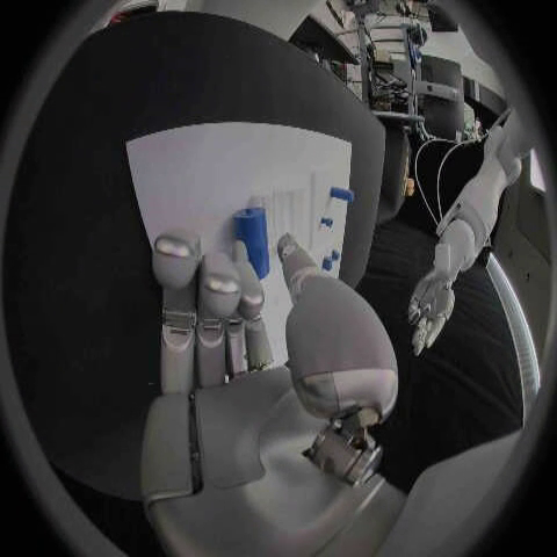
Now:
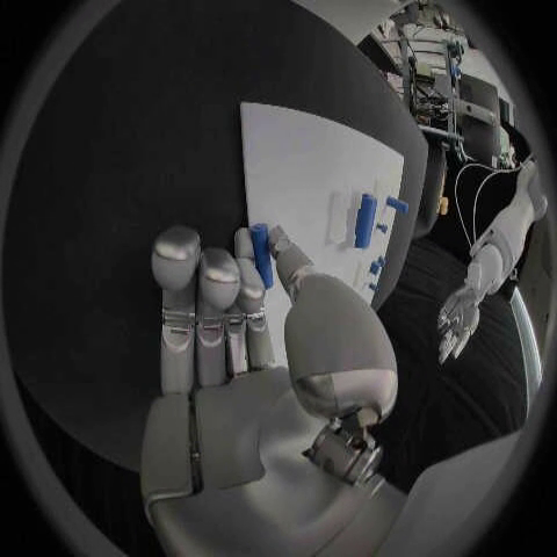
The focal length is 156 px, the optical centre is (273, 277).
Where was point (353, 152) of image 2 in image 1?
[271, 149]
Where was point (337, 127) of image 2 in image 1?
[243, 127]
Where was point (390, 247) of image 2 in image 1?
[346, 239]
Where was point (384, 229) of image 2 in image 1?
[329, 223]
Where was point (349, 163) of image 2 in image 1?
[267, 162]
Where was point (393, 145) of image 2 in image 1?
[335, 132]
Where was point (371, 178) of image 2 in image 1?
[304, 172]
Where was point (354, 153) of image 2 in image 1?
[273, 150]
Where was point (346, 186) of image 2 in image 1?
[266, 188]
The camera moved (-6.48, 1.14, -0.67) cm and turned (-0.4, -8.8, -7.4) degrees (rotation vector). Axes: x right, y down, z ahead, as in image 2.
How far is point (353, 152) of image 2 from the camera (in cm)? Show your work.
In image 1: (271, 149)
Lens distortion: too large to triangulate
Estimated depth: about 15.9 cm
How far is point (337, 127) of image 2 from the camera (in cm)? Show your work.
In image 1: (243, 127)
Lens distortion: too large to triangulate
Estimated depth: about 13.4 cm
